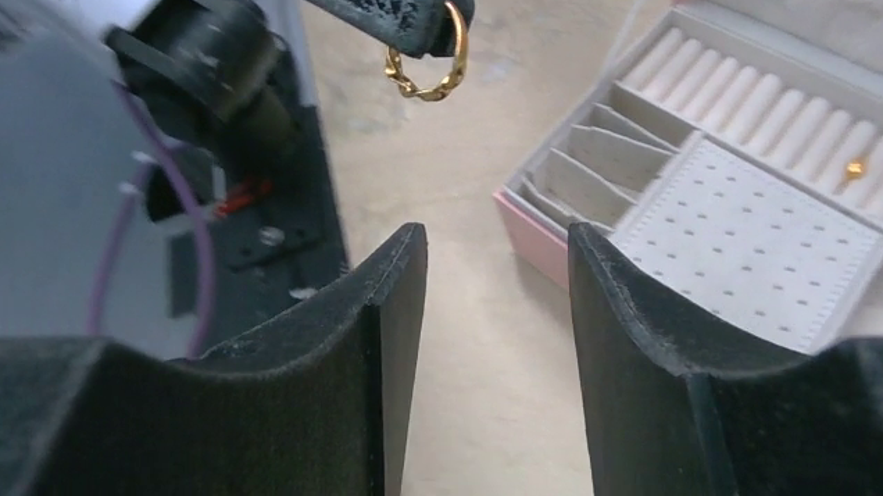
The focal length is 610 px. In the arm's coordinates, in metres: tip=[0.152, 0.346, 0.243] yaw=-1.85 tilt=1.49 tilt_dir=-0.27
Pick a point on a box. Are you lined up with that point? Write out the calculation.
Box: pixel (812, 149)
Spot straight below the gripper: (569, 427)
Gap right in the picture ≈ 0.147 m
Gap up in the picture ≈ 0.123 m
Picture right, in the arm's axes = (cos(yaw), sin(yaw)) = (cos(-1.85), sin(-1.85)) = (-0.276, -0.961)
Picture up, in the arm's axes = (-sin(yaw), cos(yaw)) = (0.961, -0.276)
Move = gap right × picture right + gap up × picture up = 0.147 × (-0.276, -0.961) + 0.123 × (0.961, -0.276) = (0.078, -0.175) m
Target = tip + move = (0.152, 0.346) + (0.078, -0.175) = (0.230, 0.171) m
Length of the move = √(0.078² + (-0.175)²) = 0.192 m
Lined up (within 0.02 m)? 0.192 ≥ 0.02, so no
